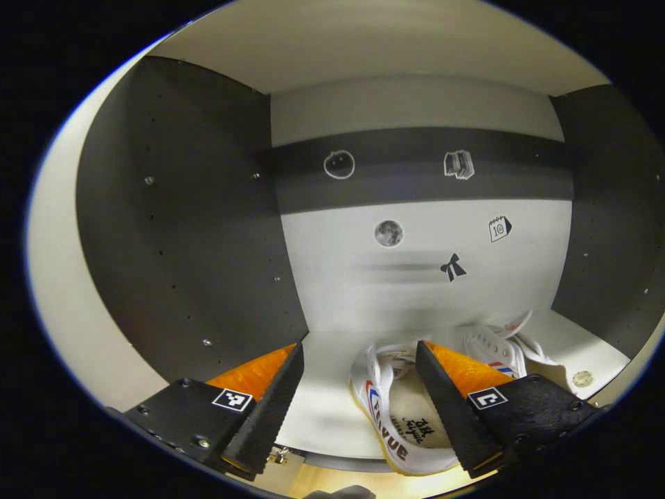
measured depth of the surface at x=331, y=330 = 37.0 cm.
measured depth of the surface at x=247, y=228 = 24.5 cm.
measured depth of the surface at x=258, y=160 = 26.4 cm.
measured depth of the surface at x=462, y=409 = 5.4 cm.
